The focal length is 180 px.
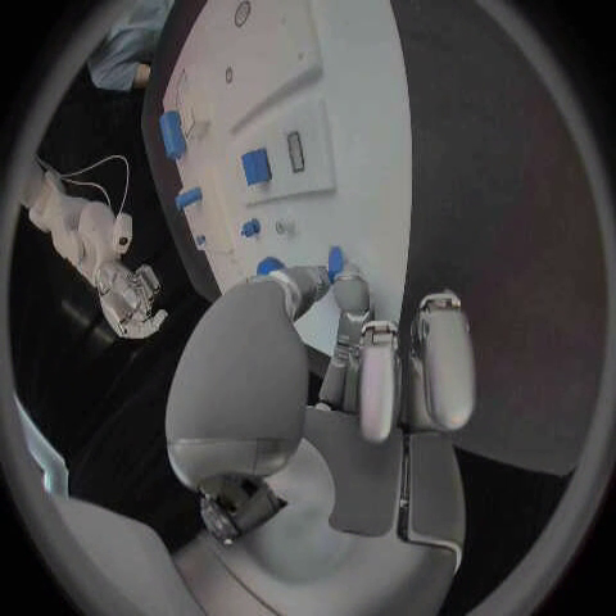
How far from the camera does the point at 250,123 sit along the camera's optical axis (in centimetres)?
11.8

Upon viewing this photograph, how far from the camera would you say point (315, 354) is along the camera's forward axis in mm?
264

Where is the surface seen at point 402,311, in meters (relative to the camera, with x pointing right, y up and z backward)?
(0.076, -0.001, -0.135)

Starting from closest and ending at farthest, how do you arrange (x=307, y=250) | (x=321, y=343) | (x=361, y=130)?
1. (x=361, y=130)
2. (x=307, y=250)
3. (x=321, y=343)

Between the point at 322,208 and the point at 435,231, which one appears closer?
the point at 435,231

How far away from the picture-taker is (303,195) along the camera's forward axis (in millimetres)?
132

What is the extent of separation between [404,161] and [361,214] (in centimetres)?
4.3

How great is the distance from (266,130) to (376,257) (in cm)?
12.3

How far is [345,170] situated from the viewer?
10.2 centimetres

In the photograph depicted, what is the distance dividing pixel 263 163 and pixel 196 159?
0.16 metres

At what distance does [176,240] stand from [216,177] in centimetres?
39.5

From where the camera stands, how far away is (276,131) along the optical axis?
0.350ft

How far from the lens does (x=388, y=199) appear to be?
0.319 feet

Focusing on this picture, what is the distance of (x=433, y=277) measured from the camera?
10.6 cm

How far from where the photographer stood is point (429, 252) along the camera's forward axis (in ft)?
0.33

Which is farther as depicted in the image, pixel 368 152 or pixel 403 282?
pixel 403 282

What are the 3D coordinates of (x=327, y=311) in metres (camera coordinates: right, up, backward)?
(0.018, -0.002, -0.191)

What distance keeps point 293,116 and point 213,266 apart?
0.30 metres

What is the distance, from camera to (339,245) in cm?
13.8

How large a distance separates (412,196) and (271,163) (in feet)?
0.36

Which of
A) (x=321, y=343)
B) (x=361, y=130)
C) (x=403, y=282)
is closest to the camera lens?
(x=361, y=130)

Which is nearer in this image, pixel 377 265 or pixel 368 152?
pixel 368 152

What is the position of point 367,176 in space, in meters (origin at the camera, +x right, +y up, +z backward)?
(0.036, 0.069, -0.097)
